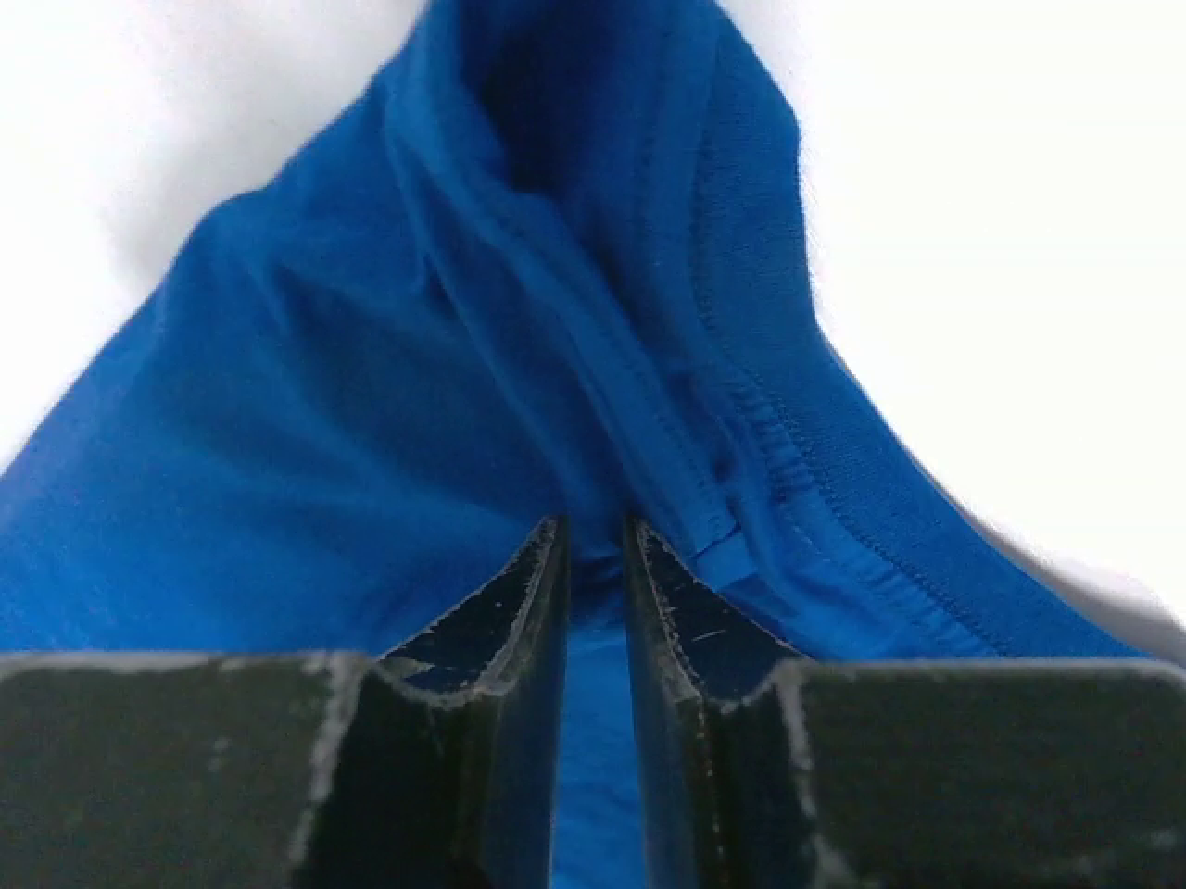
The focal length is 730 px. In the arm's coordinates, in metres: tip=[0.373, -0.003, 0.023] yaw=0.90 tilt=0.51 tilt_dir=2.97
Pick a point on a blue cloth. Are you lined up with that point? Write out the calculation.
Blue cloth: at (512, 300)
Where the gripper would land: (591, 521)
Gap right in the image ≈ -0.012 m
Gap up in the image ≈ 0.046 m
Image right, in the arm's axes = (cos(yaw), sin(yaw)) = (cos(0.90), sin(0.90)) = (0.622, 0.783)
Image up, in the arm's axes = (-sin(yaw), cos(yaw)) = (-0.783, 0.622)
Move = gap right × image right + gap up × image up = -0.012 × (0.622, 0.783) + 0.046 × (-0.783, 0.622) = (-0.043, 0.019) m
Target = tip + move = (0.373, -0.003) + (-0.043, 0.019) = (0.330, 0.016) m
Length of the move = √((-0.043)² + 0.019²) = 0.047 m
Lined up (within 0.02 m)? 0.047 ≥ 0.02, so no
